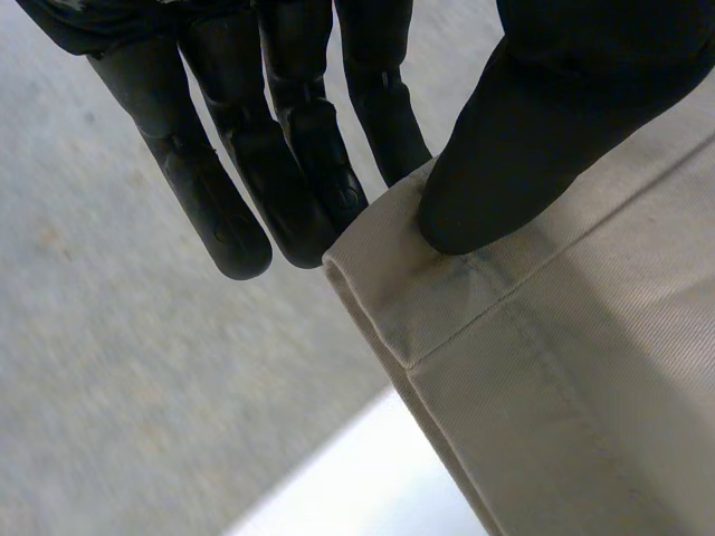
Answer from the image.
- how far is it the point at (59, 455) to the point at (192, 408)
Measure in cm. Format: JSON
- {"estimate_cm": 14.6}
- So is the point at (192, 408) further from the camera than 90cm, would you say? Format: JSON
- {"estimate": false}
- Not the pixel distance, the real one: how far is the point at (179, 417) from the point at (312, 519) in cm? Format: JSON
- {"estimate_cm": 20.0}
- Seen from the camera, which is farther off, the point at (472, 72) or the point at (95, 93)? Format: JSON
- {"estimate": "point at (472, 72)"}
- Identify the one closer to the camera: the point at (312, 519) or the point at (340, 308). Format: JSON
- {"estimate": "point at (312, 519)"}
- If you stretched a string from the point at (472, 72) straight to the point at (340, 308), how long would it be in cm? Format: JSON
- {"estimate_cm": 40.0}
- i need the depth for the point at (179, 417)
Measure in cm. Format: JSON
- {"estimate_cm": 52.3}
